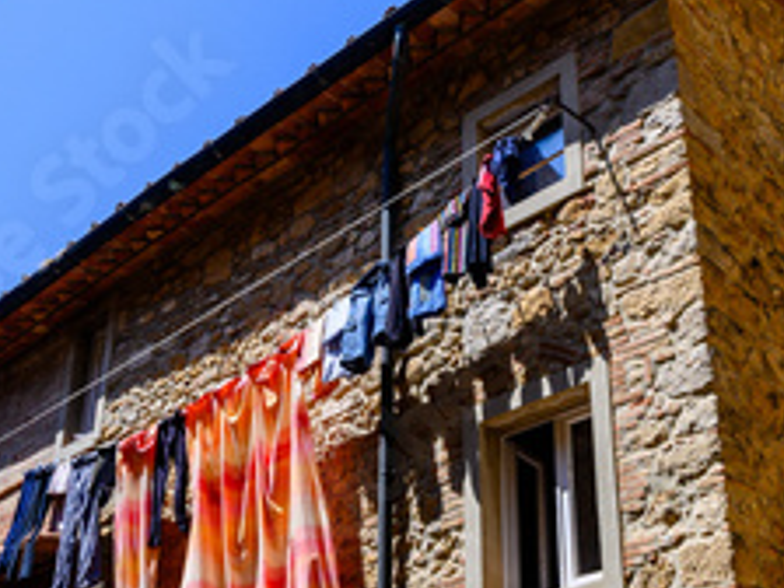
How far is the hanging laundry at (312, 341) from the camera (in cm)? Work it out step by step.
Endpoints: (314, 319), (309, 368)
True size ≈ 36.2 cm
Size in the image = √((314 − 309)² + (368 − 319)²) = 49 px
Focal length ≈ 1120 px
Distance from the camera = focal length × true size / size in the image = 1120 × 36.2 / 49 = 827.4 cm
